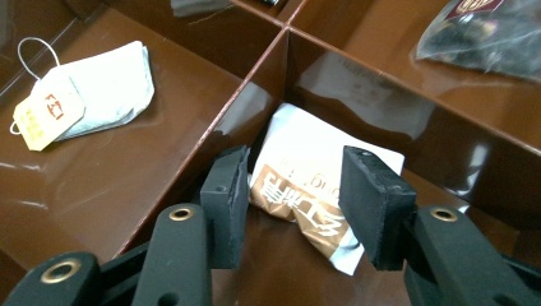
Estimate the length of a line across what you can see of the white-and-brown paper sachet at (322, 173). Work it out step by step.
Real span ≈ 4.5 cm
Endpoints: (298, 226), (342, 131)
Apparent span = √((342 − 298)² + (226 − 131)²) = 105 px
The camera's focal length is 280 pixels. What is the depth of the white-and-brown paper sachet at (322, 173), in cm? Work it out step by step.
Distance from the camera = focal length × real span ÷ apparent span = 280 × 4.5 ÷ 105 = 12.0 cm
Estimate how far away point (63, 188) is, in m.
0.123
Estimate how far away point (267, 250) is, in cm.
11.5
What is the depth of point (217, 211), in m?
0.067
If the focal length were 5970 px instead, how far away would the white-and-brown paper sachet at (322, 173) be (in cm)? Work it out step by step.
Distance from the camera = focal length × real span ÷ apparent span = 5970 × 4.5 ÷ 105 = 255.9 cm
